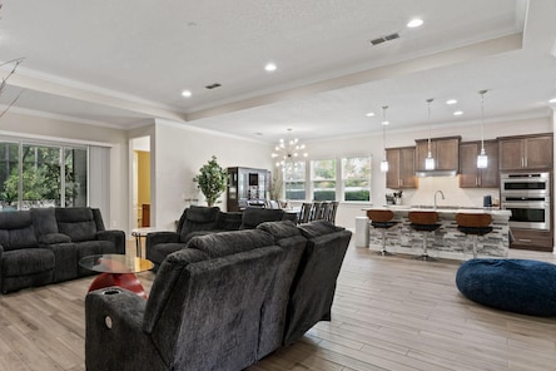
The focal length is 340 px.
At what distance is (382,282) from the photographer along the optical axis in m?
4.78

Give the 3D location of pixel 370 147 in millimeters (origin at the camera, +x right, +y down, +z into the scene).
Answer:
(2462, -1052, 9787)

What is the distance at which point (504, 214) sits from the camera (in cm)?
598

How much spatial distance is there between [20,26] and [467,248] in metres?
7.32

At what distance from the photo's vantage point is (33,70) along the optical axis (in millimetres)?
4519

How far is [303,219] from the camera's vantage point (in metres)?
8.13

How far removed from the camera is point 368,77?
5.12 m

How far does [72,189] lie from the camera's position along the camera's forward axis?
22.1 ft

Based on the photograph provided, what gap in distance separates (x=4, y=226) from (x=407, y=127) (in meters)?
8.68

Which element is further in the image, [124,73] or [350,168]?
[350,168]

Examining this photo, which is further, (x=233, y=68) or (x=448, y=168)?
(x=448, y=168)

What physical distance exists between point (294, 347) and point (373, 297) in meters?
1.65

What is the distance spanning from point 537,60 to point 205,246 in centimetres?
496

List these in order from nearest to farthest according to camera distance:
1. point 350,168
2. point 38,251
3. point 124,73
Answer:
point 38,251
point 124,73
point 350,168

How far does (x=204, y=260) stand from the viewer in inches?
67.3

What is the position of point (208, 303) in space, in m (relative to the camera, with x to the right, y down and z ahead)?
(-0.38, 0.63, 1.74)

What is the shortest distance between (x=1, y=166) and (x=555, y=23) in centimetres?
803

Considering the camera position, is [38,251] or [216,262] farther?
[38,251]

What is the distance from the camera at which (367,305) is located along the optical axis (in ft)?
12.7

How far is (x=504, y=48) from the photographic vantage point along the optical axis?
4.28 m

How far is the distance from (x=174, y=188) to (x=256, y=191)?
9.67ft

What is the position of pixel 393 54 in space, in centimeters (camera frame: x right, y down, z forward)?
(150, -175, 476)

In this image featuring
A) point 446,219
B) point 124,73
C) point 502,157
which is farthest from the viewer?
point 502,157
